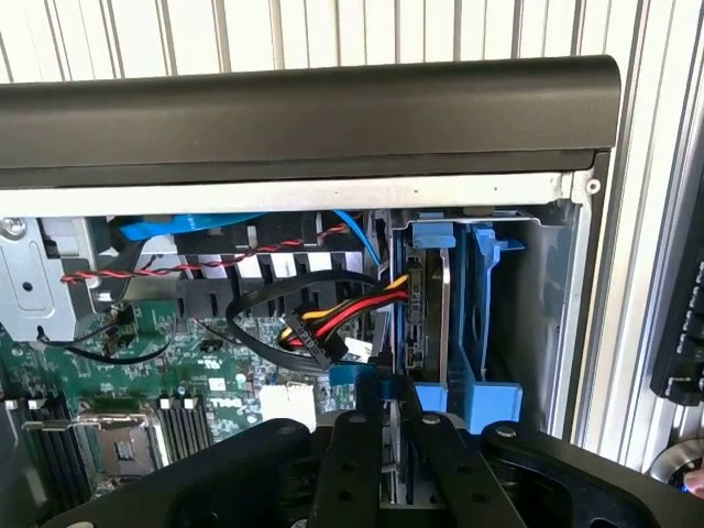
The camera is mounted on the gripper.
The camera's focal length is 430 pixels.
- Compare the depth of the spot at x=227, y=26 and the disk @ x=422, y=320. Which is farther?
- the spot at x=227, y=26
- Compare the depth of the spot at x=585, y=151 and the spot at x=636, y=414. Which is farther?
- the spot at x=636, y=414
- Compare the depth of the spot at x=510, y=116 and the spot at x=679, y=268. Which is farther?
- the spot at x=679, y=268
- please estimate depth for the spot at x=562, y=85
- around 0.143 meters
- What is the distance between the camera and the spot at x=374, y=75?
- around 0.149 meters
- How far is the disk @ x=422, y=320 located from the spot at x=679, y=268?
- around 0.259 meters
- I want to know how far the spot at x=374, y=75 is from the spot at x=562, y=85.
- around 0.063 meters
